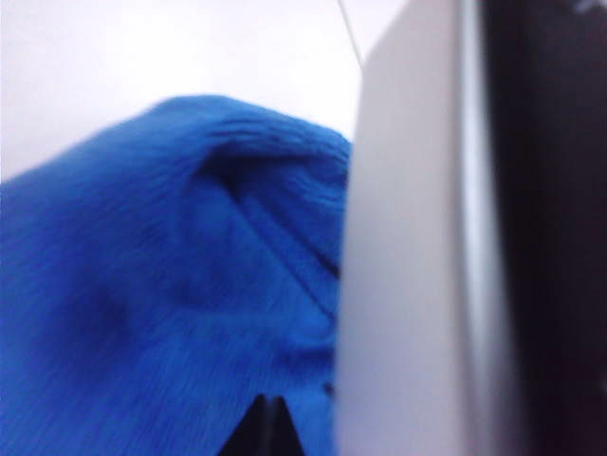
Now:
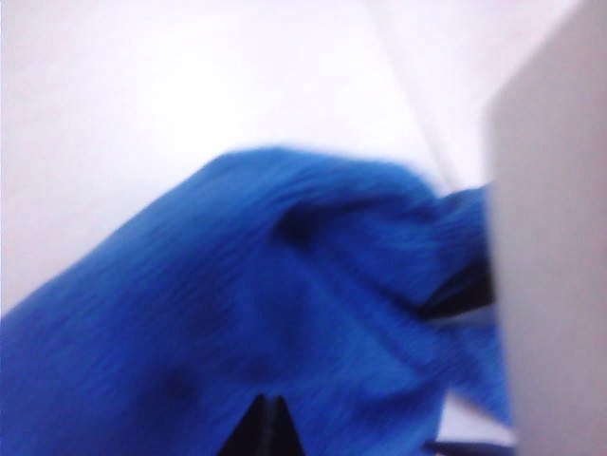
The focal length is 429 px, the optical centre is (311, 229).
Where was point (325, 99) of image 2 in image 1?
[284, 70]
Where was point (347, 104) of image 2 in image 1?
[305, 79]
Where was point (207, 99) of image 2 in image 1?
[168, 51]
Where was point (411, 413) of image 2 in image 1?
[330, 367]
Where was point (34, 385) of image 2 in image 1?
out of view
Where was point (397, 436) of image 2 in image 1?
[315, 386]
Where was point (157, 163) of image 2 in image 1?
[112, 106]
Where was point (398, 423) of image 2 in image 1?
[318, 374]
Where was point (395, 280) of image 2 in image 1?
[327, 243]
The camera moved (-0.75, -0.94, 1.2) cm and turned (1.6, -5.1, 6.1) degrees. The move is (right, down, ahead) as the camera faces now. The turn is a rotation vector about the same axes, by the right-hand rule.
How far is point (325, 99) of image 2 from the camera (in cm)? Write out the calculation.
Match in image 1: (284, 70)
Lens distortion: small
With the camera's turn undone = (284, 70) rotated by (-1.6, 5.1, -6.1) degrees = (306, 86)
Parallax in x = 306 − 325 = -19 px
Pixels from centre = 306 − 311 = -5 px
Depth = (focal length × move right − pixels from centre × move ahead) / parallax = (429 × (-0.75) − (-5) × 1.2) / (-19) = (-321.75 − (-6)) / (-19) = -315.75 / (-19) = 16.6 cm
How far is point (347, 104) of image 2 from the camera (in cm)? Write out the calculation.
Match in image 1: (305, 79)
Lens distortion: small
With the camera's turn undone = (305, 79) rotated by (-1.6, 5.1, -6.1) degrees = (328, 92)
Parallax in x = 328 − 347 = -19 px
Pixels from centre = 328 − 311 = 17 px
Depth = (focal length × move right − pixels from centre × move ahead) / parallax = (429 × (-0.75) − 17 × 1.2) / (-19) = (-321.75 − 20.4) / (-19) = -342.15 / (-19) = 18.0 cm
